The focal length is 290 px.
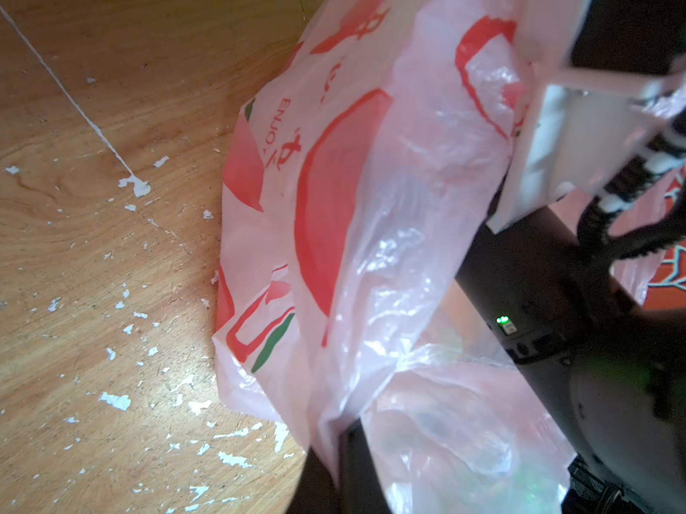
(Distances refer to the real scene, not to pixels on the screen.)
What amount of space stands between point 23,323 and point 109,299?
4.2 cm

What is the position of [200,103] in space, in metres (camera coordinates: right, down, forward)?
(-0.100, -0.101, 0.196)

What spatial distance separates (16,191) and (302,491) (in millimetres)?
215

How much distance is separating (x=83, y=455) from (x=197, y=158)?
0.208 m

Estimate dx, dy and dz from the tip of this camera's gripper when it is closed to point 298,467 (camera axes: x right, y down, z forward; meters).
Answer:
(-0.043, 0.154, 0.206)

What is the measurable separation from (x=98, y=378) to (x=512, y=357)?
0.834ft

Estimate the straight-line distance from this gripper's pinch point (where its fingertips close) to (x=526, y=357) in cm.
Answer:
9.3

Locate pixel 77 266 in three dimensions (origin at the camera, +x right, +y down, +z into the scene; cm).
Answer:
(-16.7, 0.5, 17.8)

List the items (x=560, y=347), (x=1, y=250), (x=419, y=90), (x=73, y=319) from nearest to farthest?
(x=419, y=90) < (x=560, y=347) < (x=1, y=250) < (x=73, y=319)

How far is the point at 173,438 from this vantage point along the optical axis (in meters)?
0.229

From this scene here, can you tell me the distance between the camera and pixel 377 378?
8.4 centimetres

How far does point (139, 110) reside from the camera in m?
0.179

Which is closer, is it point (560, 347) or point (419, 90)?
point (419, 90)

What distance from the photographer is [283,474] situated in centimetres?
29.3

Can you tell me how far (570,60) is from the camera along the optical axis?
8.3cm

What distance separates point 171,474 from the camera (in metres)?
0.234

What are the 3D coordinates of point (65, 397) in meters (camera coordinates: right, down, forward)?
(-0.181, 0.085, 0.188)

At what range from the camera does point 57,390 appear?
18.5 cm

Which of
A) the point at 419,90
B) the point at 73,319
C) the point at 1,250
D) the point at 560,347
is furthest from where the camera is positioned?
the point at 73,319

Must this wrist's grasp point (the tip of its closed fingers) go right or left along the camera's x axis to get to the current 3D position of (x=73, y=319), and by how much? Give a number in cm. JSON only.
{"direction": "left", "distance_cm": 16.9}

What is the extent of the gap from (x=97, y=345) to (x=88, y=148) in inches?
4.71

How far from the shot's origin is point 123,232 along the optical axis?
18.7 cm

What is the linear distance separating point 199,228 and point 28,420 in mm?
150

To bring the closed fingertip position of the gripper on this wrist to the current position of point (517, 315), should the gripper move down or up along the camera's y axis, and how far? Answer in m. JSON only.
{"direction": "up", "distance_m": 0.024}

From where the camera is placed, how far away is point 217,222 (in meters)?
0.216

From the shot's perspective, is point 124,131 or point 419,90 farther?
point 124,131
